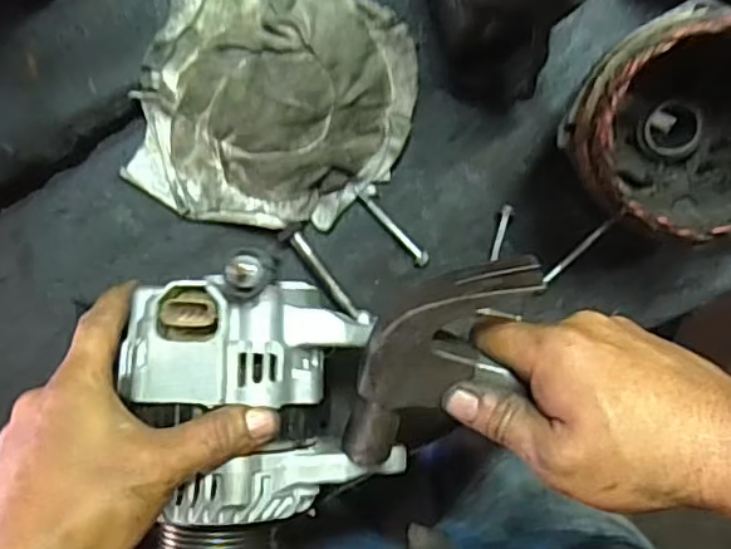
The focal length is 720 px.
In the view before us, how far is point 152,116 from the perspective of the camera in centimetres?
44.8

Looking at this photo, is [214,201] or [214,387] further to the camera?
[214,201]

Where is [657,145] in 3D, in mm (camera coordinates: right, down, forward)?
(165, -74, 418)

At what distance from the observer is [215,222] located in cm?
46.0

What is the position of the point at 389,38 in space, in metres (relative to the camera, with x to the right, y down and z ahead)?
(0.014, -0.143, 0.436)

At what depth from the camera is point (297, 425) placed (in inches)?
15.15

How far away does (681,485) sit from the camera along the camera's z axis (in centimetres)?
30.4

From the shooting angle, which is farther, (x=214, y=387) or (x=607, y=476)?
(x=214, y=387)

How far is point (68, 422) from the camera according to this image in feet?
1.099

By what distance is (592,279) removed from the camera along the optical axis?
0.461 meters

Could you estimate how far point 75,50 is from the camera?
44.5 centimetres

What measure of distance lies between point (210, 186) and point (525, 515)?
1.078 feet

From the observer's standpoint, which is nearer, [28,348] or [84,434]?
[84,434]

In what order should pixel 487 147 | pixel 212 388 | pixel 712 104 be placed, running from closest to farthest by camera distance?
pixel 212 388 < pixel 712 104 < pixel 487 147

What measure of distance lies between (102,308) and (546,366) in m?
0.234

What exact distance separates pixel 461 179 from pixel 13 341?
0.317m

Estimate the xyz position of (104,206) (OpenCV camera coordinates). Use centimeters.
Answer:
(-17.0, -4.4, 45.6)

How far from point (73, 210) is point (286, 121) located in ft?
0.501

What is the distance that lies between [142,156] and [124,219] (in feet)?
0.140

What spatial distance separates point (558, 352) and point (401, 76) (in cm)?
20.4

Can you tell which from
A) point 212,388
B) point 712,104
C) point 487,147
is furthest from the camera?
point 487,147

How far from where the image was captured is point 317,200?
458 millimetres

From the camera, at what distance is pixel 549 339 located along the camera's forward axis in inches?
13.21
